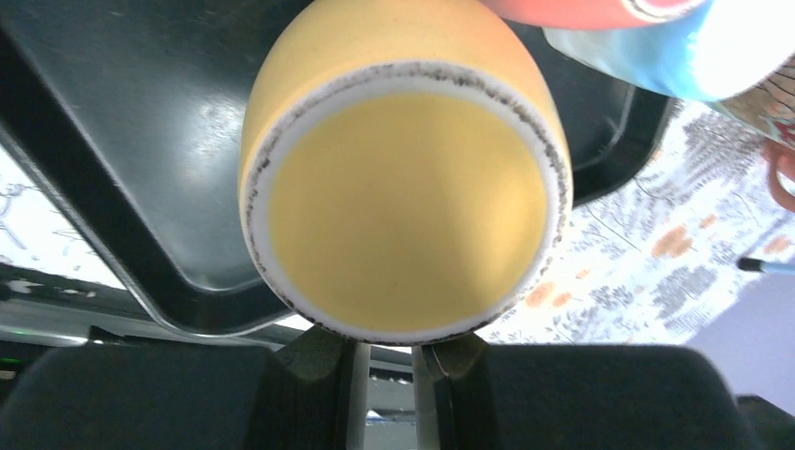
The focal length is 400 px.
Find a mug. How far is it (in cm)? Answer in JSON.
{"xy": [404, 183], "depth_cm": 6.3}
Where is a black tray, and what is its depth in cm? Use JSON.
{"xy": [127, 74], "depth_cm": 16.2}
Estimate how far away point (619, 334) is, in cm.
55.7
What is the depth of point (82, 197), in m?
0.166
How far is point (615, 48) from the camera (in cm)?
18.4
